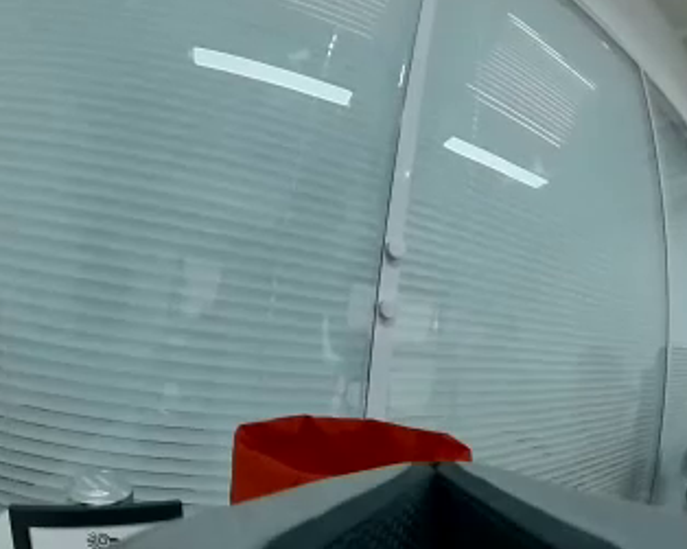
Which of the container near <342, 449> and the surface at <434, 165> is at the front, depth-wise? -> the container near <342, 449>
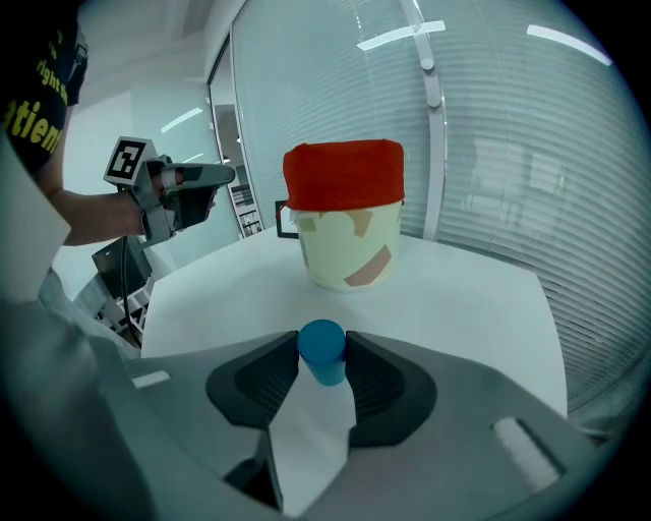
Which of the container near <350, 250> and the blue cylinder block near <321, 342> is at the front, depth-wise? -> the blue cylinder block
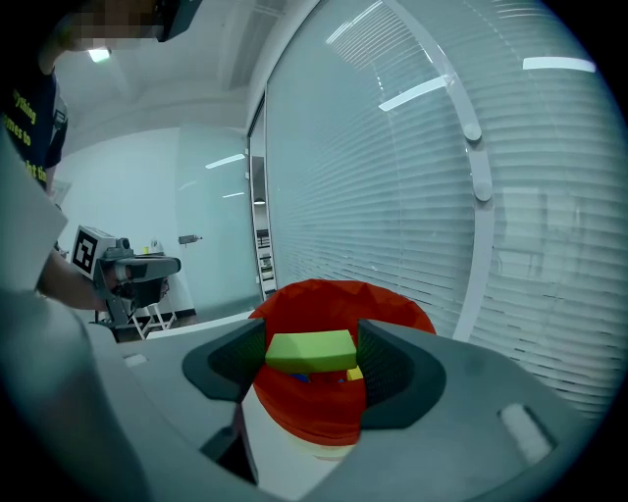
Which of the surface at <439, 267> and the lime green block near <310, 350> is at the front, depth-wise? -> the lime green block near <310, 350>
